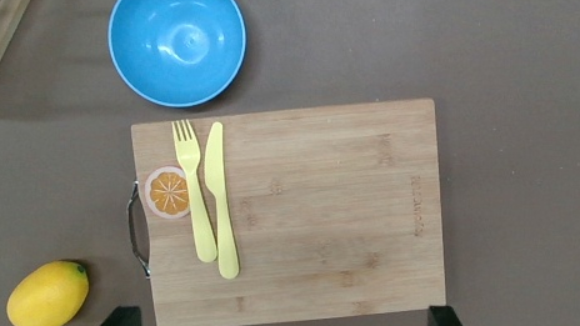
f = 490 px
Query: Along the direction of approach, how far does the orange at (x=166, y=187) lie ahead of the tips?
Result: 35.9 cm.
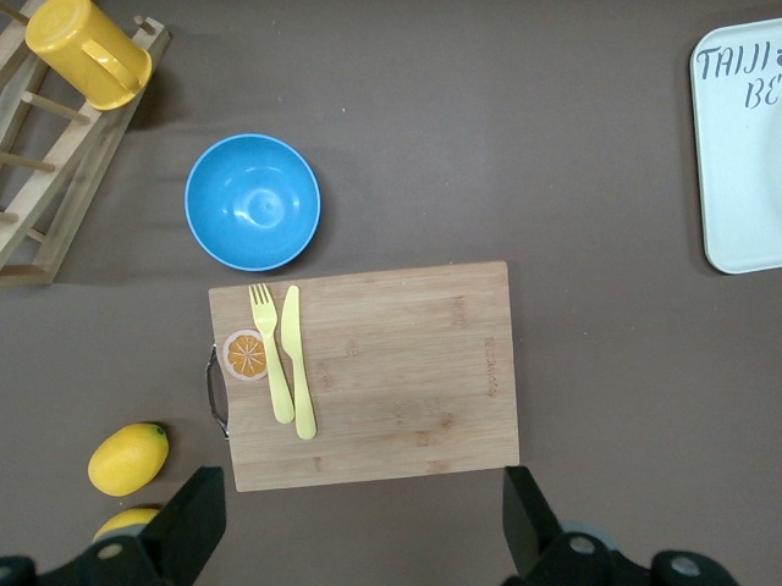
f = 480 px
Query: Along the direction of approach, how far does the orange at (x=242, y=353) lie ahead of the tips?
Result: 35.6 cm.
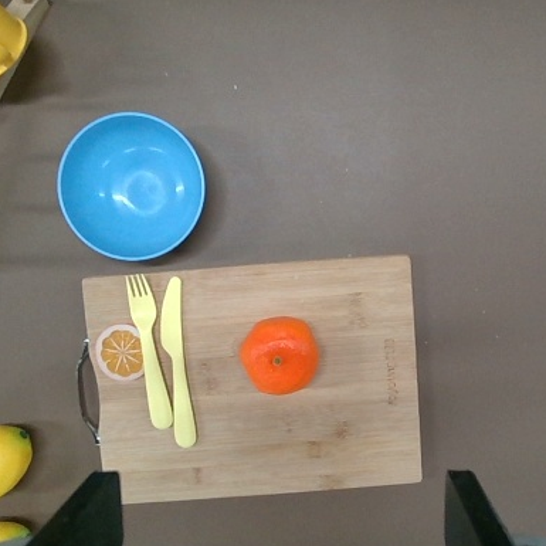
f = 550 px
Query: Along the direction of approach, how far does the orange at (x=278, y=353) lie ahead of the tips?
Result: 32.8 cm.
